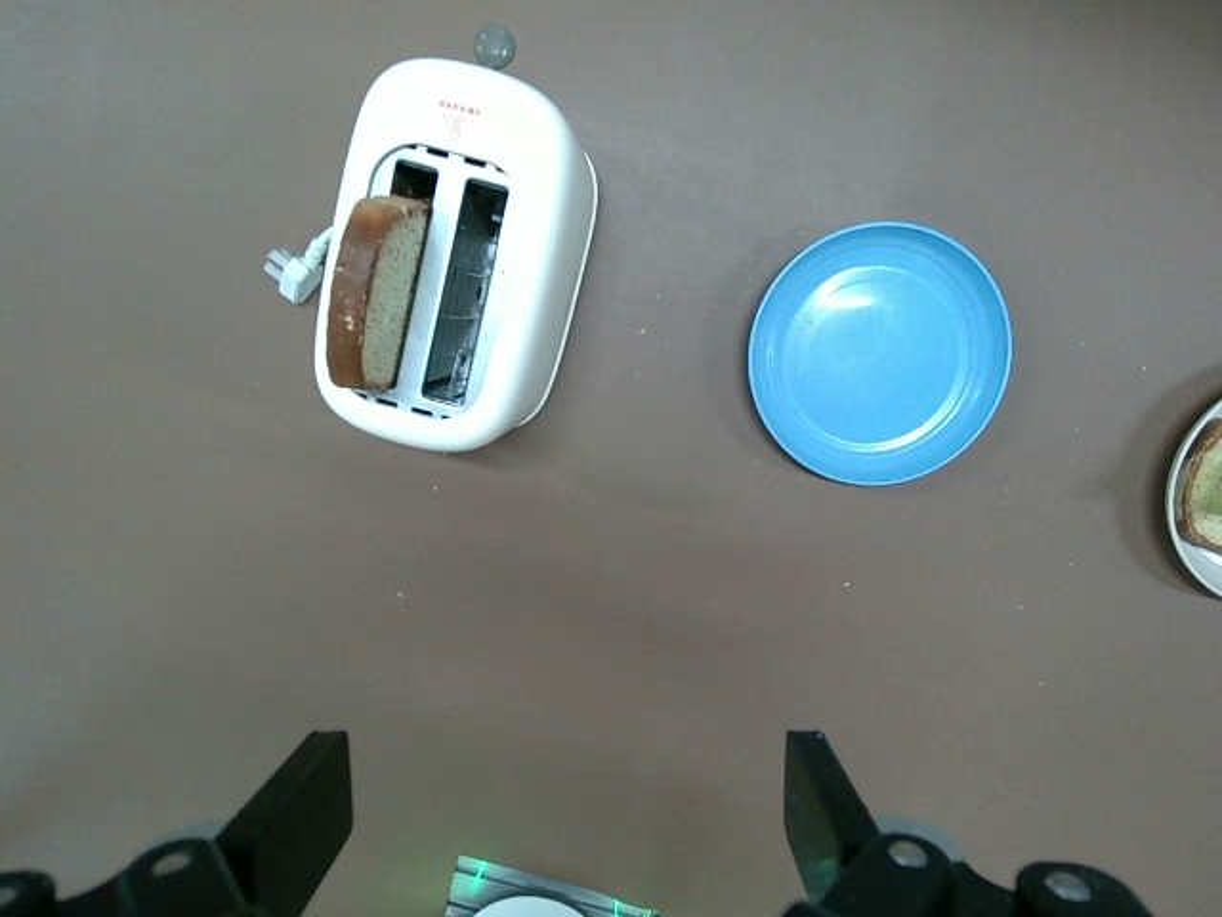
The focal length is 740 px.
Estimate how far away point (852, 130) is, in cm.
54.8
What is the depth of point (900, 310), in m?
0.56
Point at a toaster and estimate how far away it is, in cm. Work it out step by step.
Location: (455, 134)
Edges: (413, 446), (496, 71)
Size in the image = sqrt((496 - 413)**2 + (446 - 71)**2) = 384 px
True size ~ 21.6 cm
Distance from the camera = focal length * true size / size in the image = 740 * 21.6 / 384 = 41.6 cm
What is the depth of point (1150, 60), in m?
0.53
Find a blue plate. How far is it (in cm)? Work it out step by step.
Location: (881, 352)
Edges: (749, 354), (1011, 354)
Size in the image = 1011 - 749 = 262 px
True size ~ 19.7 cm
Distance from the camera = focal length * true size / size in the image = 740 * 19.7 / 262 = 55.6 cm
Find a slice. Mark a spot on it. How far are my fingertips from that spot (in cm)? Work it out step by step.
Where the fingertips would meet: at (571, 746), depth ~ 16.4 cm
Slice: at (388, 228), depth ~ 36.7 cm
Ahead = object depth - fingertip depth = 36.7 - 16.4 = 20.3 cm
Right of the fingertips ~ -10.4 cm
Down from the fingertips ~ -18.1 cm
Distance = sqrt(ahead**2 + right**2 + down**2) = sqrt(20.3**2 + (-10.4)**2 + (-18.1)**2) = 29.1 cm
